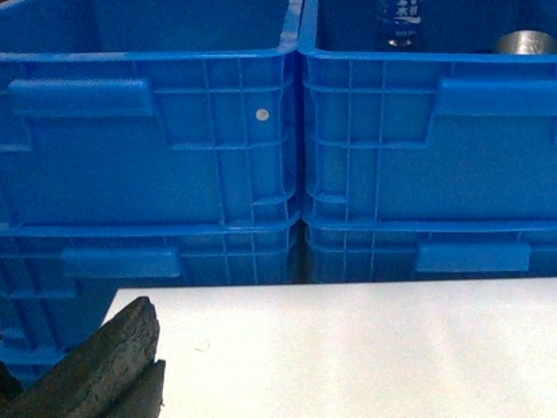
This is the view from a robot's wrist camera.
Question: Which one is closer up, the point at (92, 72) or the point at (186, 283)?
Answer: Pretty sure it's the point at (92, 72).

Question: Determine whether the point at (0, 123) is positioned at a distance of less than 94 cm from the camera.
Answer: Yes

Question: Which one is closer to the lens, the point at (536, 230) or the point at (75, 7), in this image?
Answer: The point at (536, 230) is the nearer one.

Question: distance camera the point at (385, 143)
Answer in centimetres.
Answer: Maybe 43.6 cm.

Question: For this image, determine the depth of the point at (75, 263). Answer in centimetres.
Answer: About 50.0 cm.

